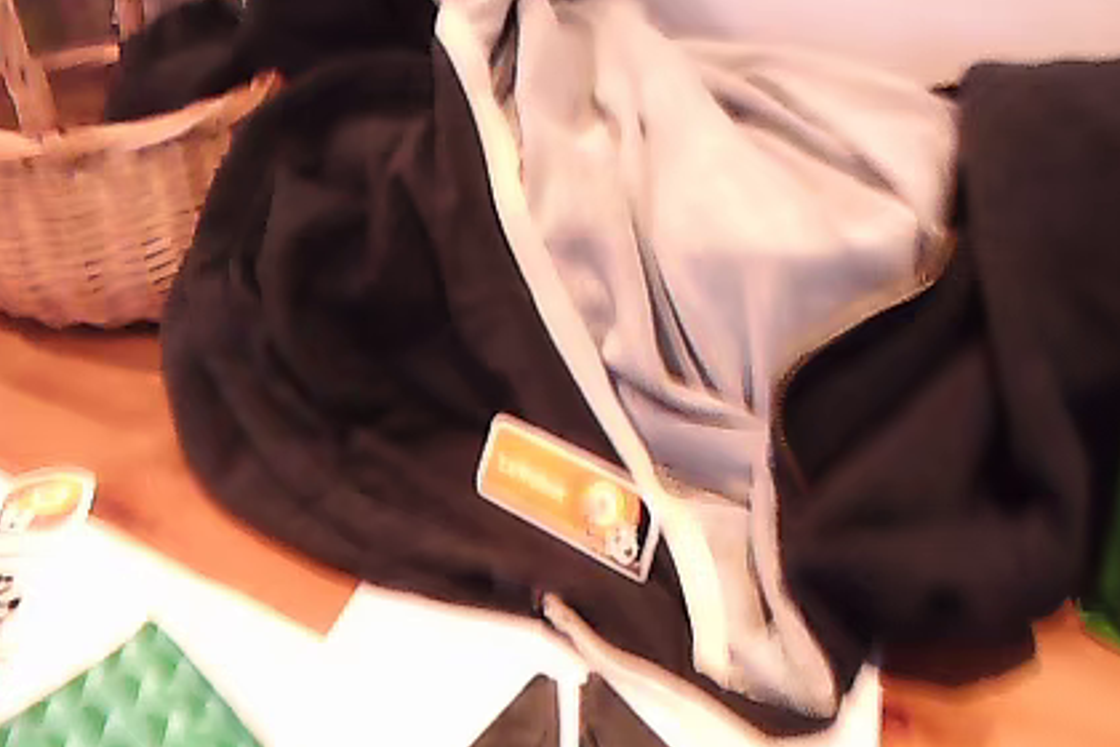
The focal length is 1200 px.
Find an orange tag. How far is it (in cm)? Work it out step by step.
Position in the image: (550, 484)
Edge pixels: (550, 534), (592, 457)
Span in the image = sqrt((592 - 550)^2 + (534 - 457)^2) = 88 px
Real span: about 3.8 cm
Distance = focal length * real span / span in the image = 1200 * 3.8 / 88 = 51.8 cm
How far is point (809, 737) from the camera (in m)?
0.42
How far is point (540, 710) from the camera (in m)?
0.12
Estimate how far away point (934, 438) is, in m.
0.44
